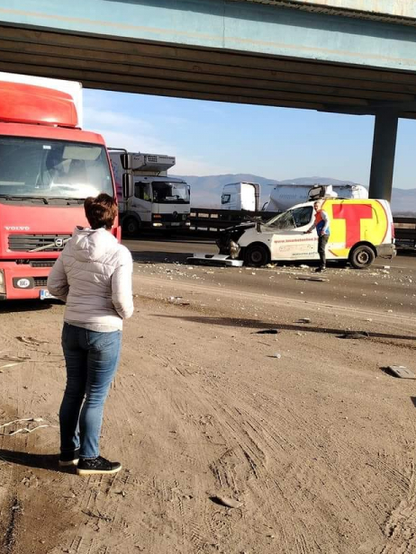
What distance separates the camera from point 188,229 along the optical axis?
34377 mm

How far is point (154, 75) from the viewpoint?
29.7 metres

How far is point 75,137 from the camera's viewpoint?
423 inches

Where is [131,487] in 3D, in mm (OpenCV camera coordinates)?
(-535, 1468, 4804)

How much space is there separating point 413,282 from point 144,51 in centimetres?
1307

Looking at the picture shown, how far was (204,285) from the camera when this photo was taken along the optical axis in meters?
15.4

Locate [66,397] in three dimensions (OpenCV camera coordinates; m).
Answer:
(-1.01, 0.86, 4.93)

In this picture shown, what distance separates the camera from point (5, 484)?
481 centimetres

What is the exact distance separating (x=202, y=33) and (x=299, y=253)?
24.6ft

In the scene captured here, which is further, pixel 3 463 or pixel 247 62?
pixel 247 62

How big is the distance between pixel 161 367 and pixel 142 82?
82.6ft

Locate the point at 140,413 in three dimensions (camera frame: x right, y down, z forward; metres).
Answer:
(-0.63, 1.26, 6.40)

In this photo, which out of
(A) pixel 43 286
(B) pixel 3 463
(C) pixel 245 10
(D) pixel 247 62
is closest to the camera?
(B) pixel 3 463

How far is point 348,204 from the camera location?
19.3 meters

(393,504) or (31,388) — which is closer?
(393,504)

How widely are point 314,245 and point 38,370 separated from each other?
12630 mm

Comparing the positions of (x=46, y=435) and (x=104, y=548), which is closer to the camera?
(x=104, y=548)

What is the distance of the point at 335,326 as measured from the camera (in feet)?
36.0

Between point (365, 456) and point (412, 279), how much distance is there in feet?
43.5

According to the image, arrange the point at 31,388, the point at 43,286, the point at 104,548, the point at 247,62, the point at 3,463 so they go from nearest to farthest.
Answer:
the point at 104,548 < the point at 3,463 < the point at 31,388 < the point at 43,286 < the point at 247,62

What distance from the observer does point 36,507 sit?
4.48m

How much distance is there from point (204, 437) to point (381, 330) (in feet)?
18.3

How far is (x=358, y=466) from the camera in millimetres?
5328
